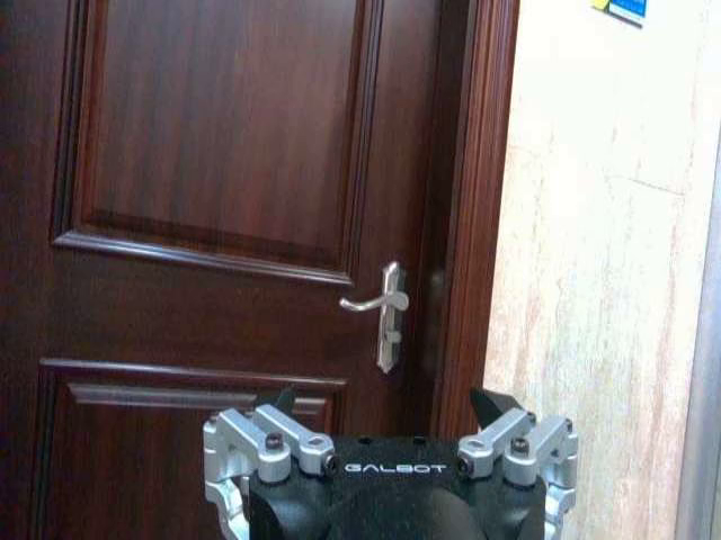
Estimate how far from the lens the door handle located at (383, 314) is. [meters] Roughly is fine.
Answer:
Roughly 0.61 meters.
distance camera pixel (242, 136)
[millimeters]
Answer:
Roughly 553 millimeters from the viewpoint.
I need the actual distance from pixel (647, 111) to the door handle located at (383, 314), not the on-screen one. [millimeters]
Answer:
Straight line: 537 millimeters.
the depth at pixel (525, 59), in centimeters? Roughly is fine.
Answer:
Depth: 58 centimeters.
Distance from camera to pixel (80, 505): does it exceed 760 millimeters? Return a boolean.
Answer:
False
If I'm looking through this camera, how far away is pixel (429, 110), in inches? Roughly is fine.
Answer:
It's roughly 25 inches from the lens.
